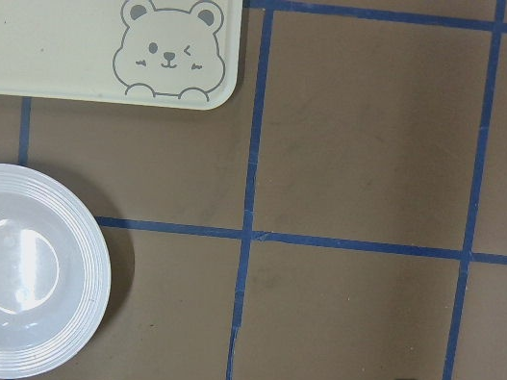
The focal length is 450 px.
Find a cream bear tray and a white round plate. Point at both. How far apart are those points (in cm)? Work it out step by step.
Cream bear tray: at (135, 52), depth ≈ 46.3 cm
White round plate: at (11, 264), depth ≈ 48.4 cm
Difference across the image ≈ 26.0 cm
Depth difference = 48.4 - 46.3 = 2.1 cm
Total distance = sqrt(difference across the image^2 + depth difference^2) = sqrt(26.0^2 + 2.1^2) = 26.1 cm
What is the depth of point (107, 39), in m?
0.462
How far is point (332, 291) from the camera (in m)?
0.488
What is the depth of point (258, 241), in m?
0.484
